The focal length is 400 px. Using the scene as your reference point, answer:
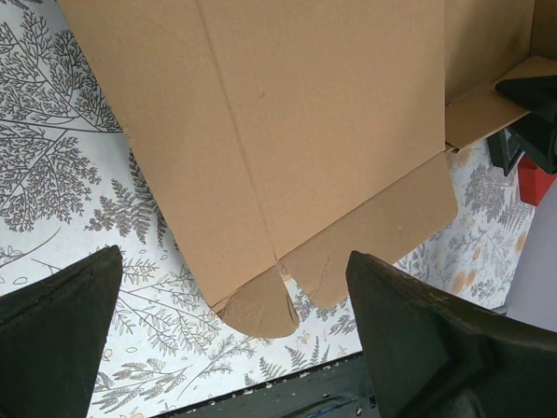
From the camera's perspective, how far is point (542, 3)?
0.43 meters

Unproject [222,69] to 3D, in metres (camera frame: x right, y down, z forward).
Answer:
(-0.029, -0.072, 0.206)

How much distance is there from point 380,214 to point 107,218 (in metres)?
0.20

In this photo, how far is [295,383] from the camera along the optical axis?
0.40m

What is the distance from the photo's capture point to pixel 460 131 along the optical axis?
0.38 m

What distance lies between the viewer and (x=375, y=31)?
0.26m

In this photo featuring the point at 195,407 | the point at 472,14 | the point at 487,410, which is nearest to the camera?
the point at 487,410

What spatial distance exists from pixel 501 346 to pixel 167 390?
0.28 metres

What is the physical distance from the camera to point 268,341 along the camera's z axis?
0.36 metres

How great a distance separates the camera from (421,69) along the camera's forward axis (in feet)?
0.96

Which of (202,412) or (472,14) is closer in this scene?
(202,412)

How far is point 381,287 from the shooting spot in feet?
0.39

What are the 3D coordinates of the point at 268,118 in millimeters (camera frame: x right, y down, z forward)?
(-7, -53, 234)

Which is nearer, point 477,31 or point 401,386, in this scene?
point 401,386

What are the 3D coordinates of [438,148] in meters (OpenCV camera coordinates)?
(0.131, -0.049, 0.343)

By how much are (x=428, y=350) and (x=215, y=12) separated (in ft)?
0.57

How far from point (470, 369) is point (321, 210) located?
0.724 ft

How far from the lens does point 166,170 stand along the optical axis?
210 mm

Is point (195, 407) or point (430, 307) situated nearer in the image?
point (430, 307)

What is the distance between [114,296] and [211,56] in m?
0.13

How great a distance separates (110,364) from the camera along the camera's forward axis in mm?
256

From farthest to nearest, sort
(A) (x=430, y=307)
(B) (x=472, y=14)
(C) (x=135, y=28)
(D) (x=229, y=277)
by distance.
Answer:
(B) (x=472, y=14) → (D) (x=229, y=277) → (C) (x=135, y=28) → (A) (x=430, y=307)

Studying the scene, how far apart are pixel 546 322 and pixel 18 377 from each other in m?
0.88
